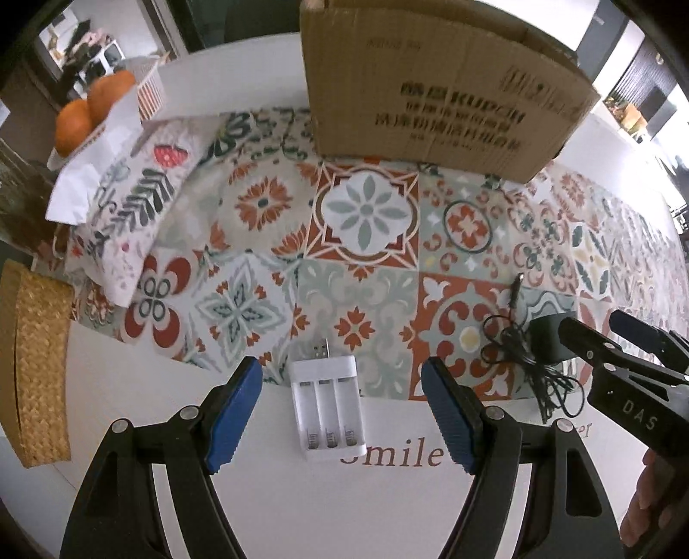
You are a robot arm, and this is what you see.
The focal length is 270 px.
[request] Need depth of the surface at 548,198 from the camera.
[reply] ~22.5 centimeters.
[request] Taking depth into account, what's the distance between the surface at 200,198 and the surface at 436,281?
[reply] ~23.6 centimeters.
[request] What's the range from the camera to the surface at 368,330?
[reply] ~19.6 centimeters.
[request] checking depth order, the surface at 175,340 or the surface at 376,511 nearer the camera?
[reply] The surface at 376,511.
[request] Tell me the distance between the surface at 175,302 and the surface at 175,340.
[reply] ~3.4 centimeters.
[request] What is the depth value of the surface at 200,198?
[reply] ~22.8 centimeters.
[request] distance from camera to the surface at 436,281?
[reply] ~20.4 centimeters.
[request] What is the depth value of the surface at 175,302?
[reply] ~20.4 centimeters.
